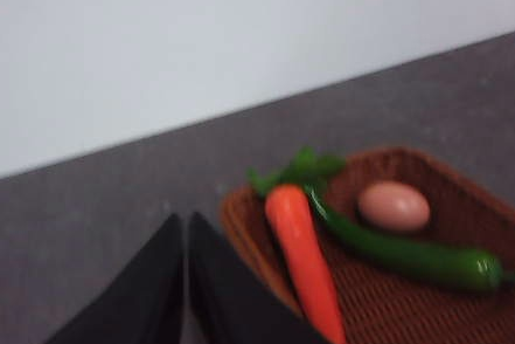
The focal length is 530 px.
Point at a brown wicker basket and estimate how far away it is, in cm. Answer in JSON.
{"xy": [458, 310], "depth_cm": 37.9}
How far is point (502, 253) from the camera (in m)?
0.384
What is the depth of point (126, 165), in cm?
71.6
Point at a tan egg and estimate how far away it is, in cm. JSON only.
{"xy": [394, 207], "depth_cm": 44.8}
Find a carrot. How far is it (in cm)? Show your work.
Location: (306, 259)
Edge pixels: (289, 275), (326, 263)
Span in the image = √((326 − 289)² + (275 − 263)²) = 39 px
Actual span ≈ 2.9 cm
Distance = focal length × actual span / span in the image = 530 × 2.9 / 39 = 39.4 cm
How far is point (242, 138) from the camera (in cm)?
72.0
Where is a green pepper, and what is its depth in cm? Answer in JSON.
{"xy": [411, 254], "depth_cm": 40.4}
